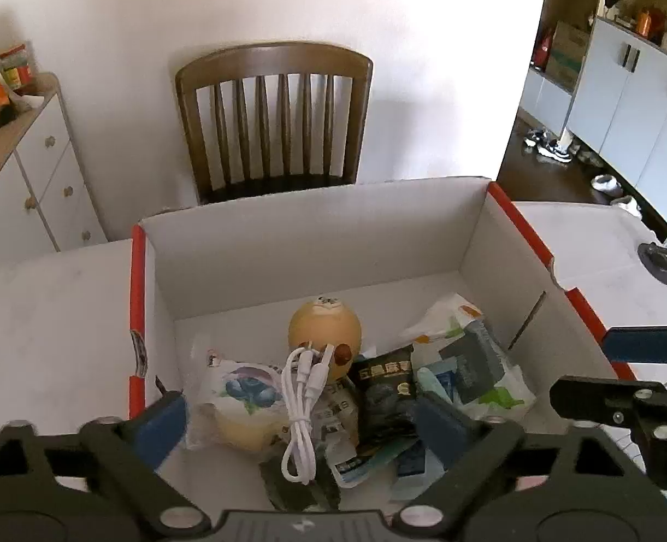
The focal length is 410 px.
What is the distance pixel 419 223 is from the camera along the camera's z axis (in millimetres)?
328

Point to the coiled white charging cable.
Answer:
[304,416]

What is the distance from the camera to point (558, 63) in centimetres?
209.9

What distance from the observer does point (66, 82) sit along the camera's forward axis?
73.6 cm

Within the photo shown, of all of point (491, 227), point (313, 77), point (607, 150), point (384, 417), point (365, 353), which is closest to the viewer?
point (384, 417)

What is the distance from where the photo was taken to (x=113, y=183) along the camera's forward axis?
38.11 inches

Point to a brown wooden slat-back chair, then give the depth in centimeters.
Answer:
(284, 57), 85.1 centimeters

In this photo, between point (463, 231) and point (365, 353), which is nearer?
point (365, 353)

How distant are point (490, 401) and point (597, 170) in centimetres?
256.4

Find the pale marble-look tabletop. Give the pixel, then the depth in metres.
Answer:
(22, 317), 0.313 metres

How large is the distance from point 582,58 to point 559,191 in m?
0.886

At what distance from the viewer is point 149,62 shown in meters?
0.785

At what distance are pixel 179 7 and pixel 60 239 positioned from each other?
568 mm

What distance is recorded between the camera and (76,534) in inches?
1.71

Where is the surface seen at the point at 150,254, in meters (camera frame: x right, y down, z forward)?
(-0.120, -0.012, 0.251)

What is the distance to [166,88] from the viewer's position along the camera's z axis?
2.777 feet

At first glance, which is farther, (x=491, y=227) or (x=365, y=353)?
(x=491, y=227)

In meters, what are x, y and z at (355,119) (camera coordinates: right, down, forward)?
(0.058, -0.373, 0.961)

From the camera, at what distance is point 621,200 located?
188.8cm

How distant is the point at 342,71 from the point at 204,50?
12.75 inches
